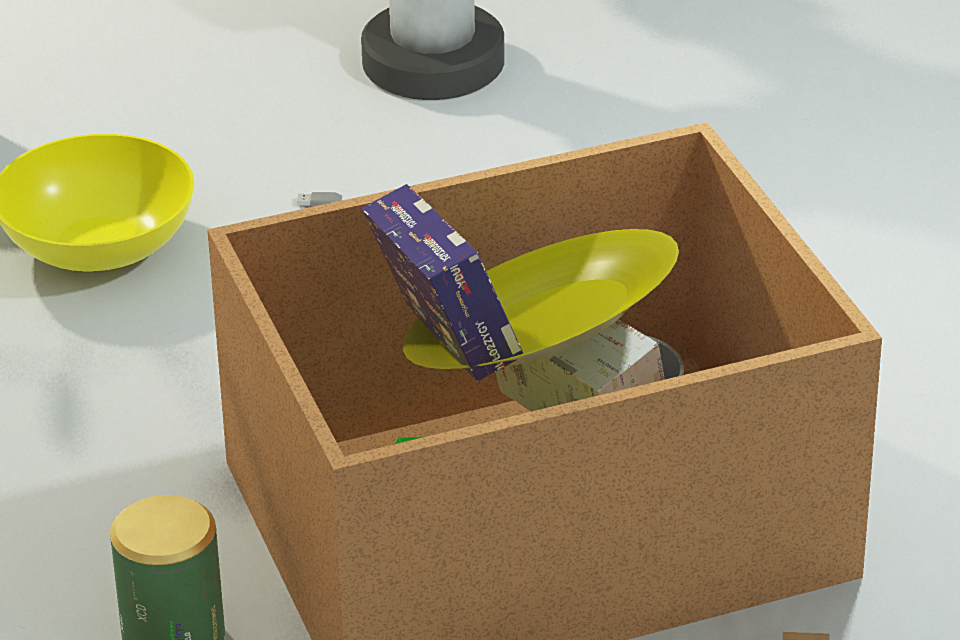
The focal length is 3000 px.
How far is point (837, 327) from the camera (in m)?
2.123
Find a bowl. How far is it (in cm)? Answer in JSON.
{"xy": [95, 200], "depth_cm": 260.9}
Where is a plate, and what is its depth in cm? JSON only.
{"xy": [564, 293], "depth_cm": 220.2}
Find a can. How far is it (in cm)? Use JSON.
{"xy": [167, 570], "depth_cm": 207.4}
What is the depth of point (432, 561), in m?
2.047
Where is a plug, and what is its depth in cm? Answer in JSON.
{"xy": [318, 198], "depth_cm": 260.9}
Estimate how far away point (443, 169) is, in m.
2.658
